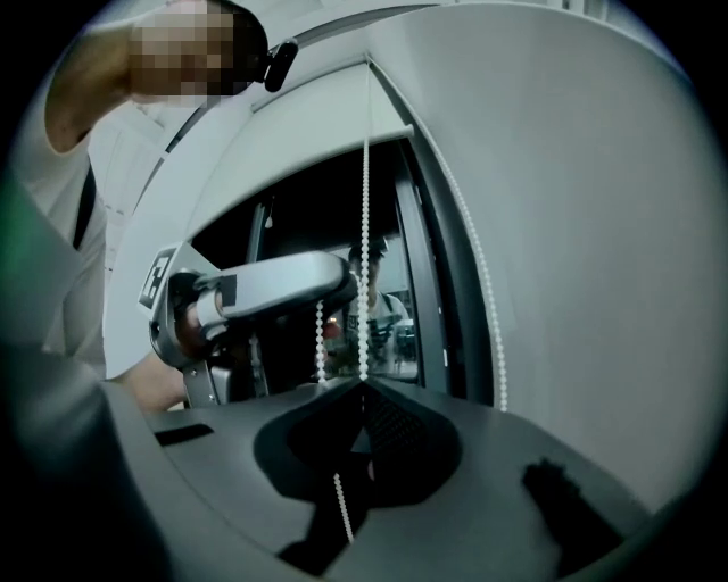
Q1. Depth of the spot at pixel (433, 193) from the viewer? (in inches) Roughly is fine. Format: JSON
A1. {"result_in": 9}

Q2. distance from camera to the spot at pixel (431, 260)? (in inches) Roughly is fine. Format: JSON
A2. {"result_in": 10}

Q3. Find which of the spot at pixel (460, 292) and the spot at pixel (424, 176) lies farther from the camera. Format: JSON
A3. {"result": "spot at pixel (424, 176)"}

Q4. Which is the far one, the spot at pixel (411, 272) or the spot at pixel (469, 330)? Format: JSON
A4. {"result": "spot at pixel (411, 272)"}

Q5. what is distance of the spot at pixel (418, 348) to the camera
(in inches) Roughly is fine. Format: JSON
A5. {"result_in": 9}

